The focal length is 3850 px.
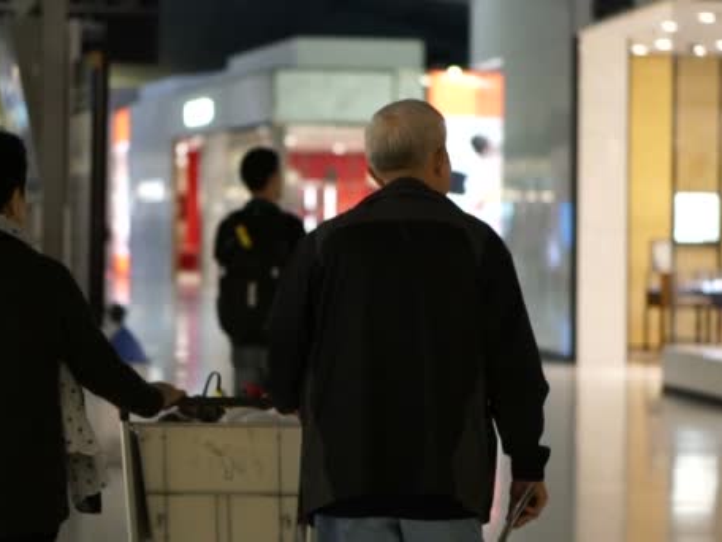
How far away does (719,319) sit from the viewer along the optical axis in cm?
3339

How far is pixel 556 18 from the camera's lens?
3648cm

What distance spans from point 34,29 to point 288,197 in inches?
1459

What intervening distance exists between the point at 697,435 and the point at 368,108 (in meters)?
28.2

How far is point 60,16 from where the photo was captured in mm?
21088

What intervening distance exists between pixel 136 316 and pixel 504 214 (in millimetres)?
14429

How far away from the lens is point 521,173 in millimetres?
37724

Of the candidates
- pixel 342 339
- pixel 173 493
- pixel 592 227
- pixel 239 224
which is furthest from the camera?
pixel 592 227

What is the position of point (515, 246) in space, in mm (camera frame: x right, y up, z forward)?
(1527, 243, 38068)

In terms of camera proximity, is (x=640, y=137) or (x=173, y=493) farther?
(x=640, y=137)

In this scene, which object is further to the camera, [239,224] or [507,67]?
[507,67]

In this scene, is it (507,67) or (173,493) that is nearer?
(173,493)

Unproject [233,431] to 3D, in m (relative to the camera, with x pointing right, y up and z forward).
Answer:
(-0.25, -0.31, 7.46)

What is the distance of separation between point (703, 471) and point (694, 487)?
4.75ft

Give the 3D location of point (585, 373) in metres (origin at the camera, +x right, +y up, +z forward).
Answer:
(1.98, -0.90, 33.98)

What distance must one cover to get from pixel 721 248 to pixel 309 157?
78.6 ft

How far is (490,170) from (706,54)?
2606 mm

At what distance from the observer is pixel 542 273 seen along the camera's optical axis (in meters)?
37.1

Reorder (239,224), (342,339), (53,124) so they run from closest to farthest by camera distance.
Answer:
(342,339), (239,224), (53,124)

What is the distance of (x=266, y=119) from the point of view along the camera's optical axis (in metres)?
54.9

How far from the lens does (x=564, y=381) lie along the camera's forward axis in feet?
105

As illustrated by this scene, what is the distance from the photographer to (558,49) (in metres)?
36.4

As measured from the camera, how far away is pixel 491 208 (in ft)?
128
